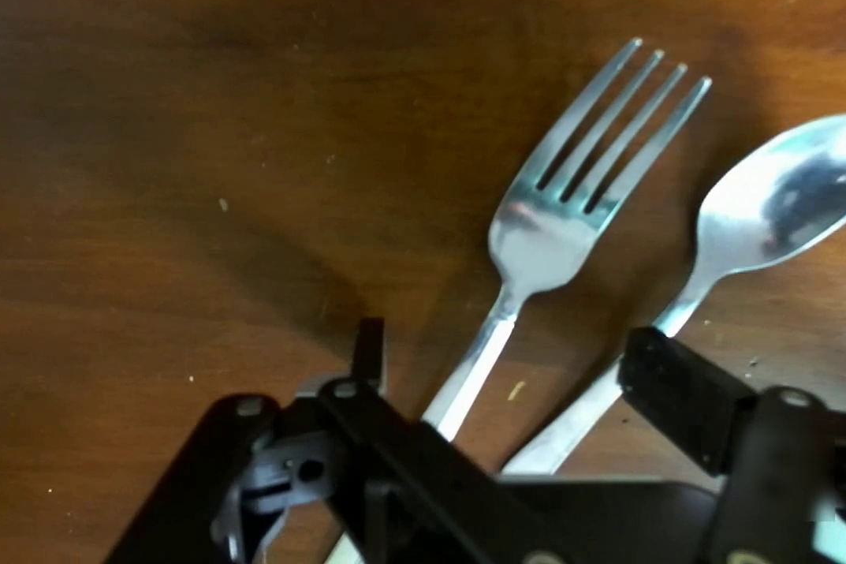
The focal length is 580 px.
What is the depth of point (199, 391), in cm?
17.7
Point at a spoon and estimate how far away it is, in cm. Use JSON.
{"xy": [795, 190], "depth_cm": 15.2}
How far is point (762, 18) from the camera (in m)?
0.143
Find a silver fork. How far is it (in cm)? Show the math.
Pixel: (550, 222)
Opposite edges: (501, 203), (582, 262)
Size in the image = √((582 - 501)² + (262 - 203)²) = 100 px
Actual size ≈ 2.8 cm
Distance = focal length · actual size / size in the image = 580 · 2.8 / 100 = 16.2 cm
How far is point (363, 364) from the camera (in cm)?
13.4
